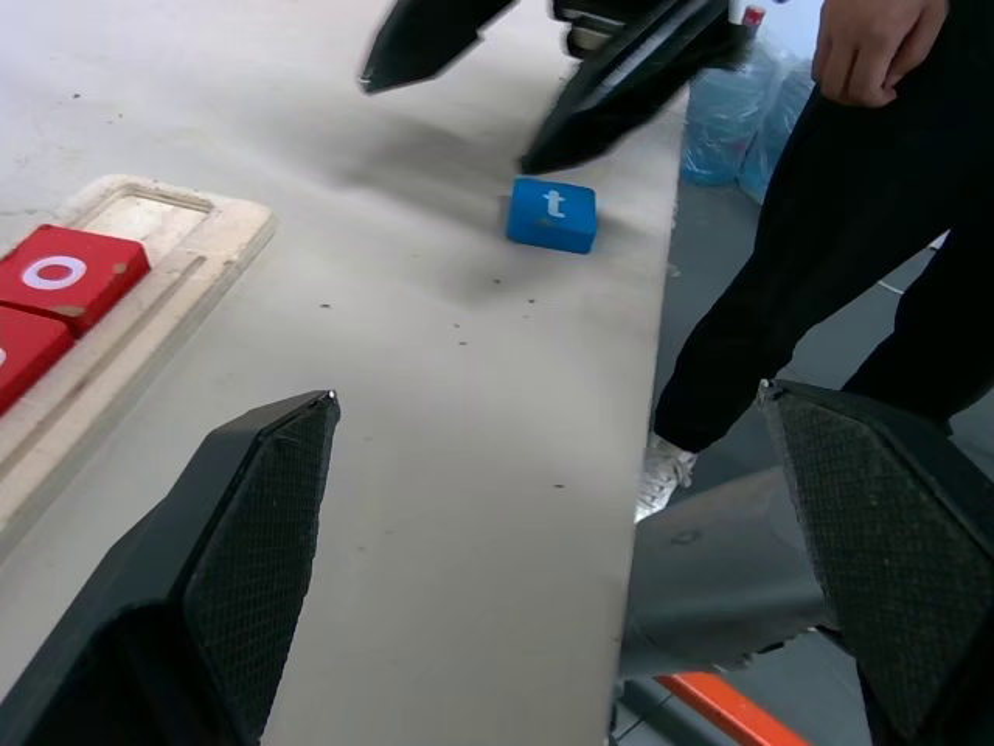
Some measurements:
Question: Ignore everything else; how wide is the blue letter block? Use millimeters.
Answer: 30 mm

